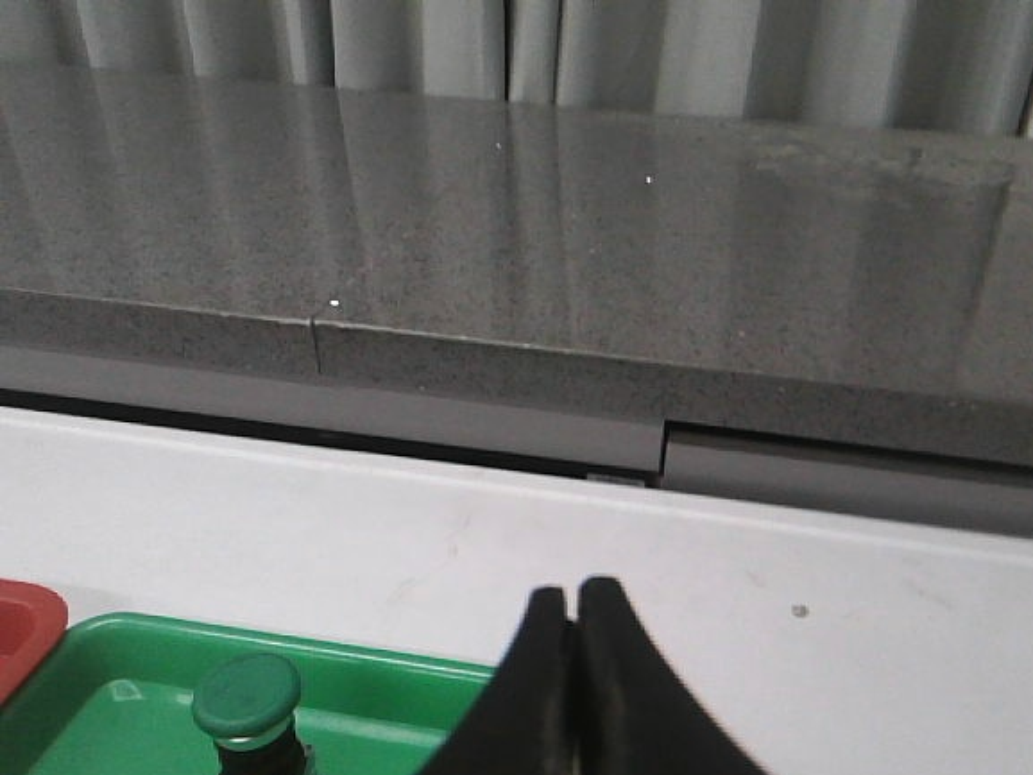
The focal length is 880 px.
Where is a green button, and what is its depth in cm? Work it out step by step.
Location: (247, 697)
Endpoints: (194, 696), (299, 696)
Span in the image = 299 - 194 = 105 px
Physical span: about 3.8 cm
Distance = focal length * physical span / span in the image = 880 * 3.8 / 105 = 31.8 cm
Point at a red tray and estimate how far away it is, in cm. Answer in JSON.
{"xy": [33, 613], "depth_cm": 42.3}
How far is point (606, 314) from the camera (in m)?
0.570
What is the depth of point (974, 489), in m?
0.538
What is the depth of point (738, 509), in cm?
55.6
